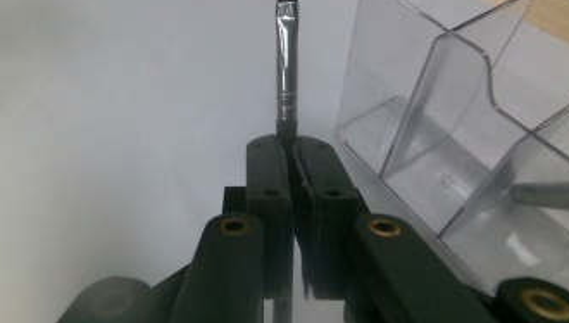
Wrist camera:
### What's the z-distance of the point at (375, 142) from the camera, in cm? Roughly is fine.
Close to 20 centimeters.

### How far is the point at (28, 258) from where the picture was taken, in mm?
About 182 millimeters from the camera.

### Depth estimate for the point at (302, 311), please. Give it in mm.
Close to 173 millimeters.

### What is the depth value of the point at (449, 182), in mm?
Roughly 165 millimeters from the viewpoint.

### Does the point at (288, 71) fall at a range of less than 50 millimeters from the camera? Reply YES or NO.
NO

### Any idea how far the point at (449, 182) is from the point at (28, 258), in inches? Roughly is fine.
Looks like 8 inches.

